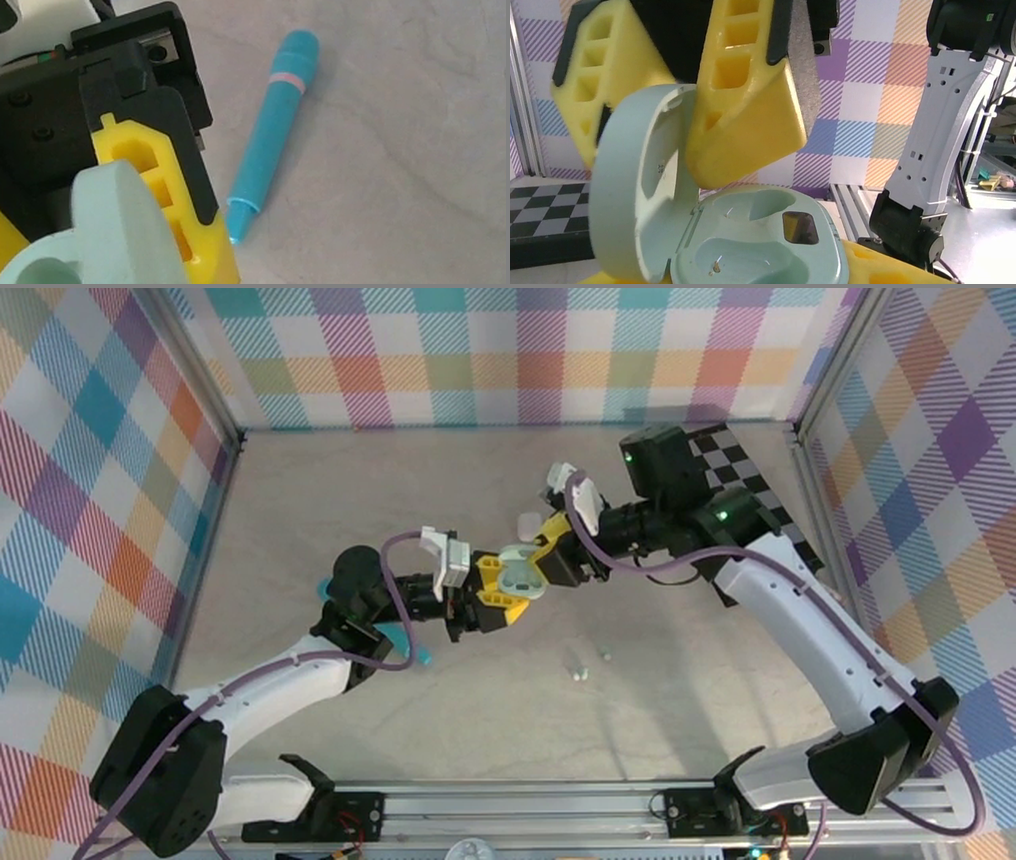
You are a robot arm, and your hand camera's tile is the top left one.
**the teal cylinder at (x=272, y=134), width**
About 1.3 in.

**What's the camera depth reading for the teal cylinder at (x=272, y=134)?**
About 18.2 in.

